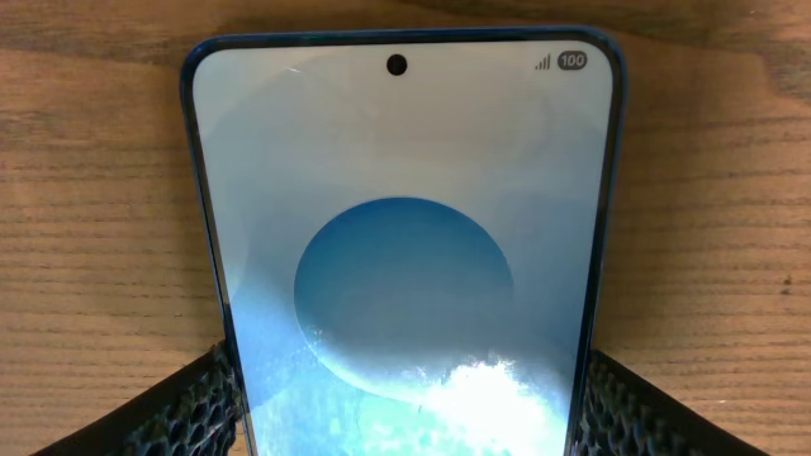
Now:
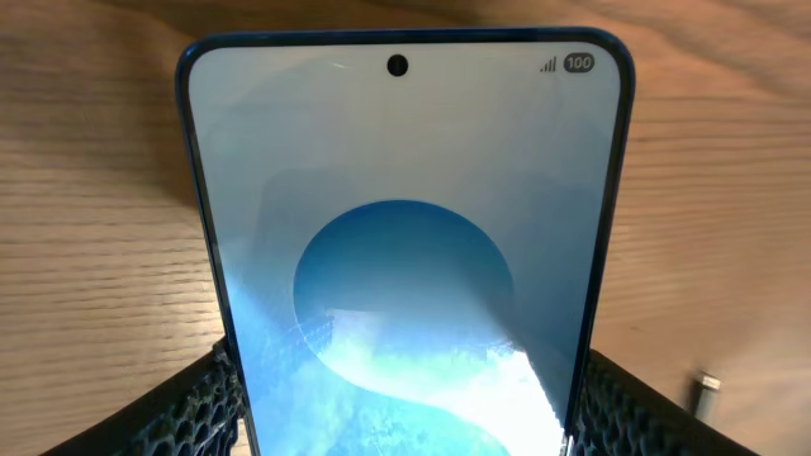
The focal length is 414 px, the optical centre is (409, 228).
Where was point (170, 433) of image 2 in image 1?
on the gripper
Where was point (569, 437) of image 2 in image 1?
moved
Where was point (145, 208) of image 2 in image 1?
[180, 299]
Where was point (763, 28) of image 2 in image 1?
out of view
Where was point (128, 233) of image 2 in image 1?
[164, 327]
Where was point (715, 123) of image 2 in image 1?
out of view
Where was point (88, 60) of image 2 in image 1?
[113, 129]
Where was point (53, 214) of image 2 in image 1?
[90, 303]
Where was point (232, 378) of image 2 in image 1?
on the gripper
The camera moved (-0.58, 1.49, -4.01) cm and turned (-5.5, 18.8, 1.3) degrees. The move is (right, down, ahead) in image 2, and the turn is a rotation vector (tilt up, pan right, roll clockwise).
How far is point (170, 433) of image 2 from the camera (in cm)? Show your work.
Same point in image 1: it moves with the camera, so can't triangulate
Estimated depth: about 7.4 cm
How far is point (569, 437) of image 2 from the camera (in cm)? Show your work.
Same point in image 1: it moved, so can't triangulate
Estimated depth: about 9.4 cm
